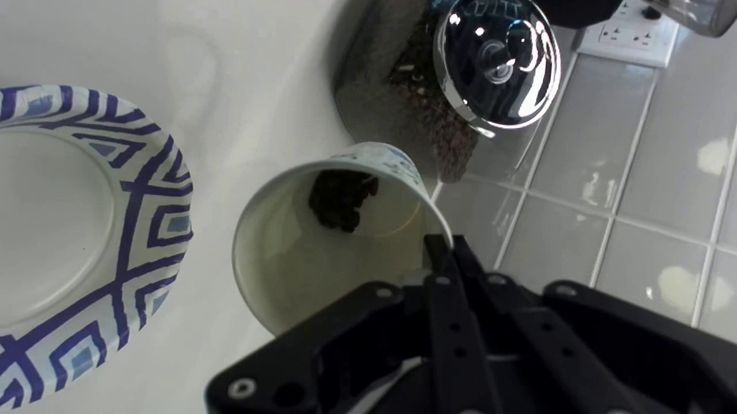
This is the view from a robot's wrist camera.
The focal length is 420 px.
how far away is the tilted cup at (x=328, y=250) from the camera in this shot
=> around 215 mm
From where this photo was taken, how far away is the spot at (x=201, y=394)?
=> around 382 mm
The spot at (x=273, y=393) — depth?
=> around 84 mm
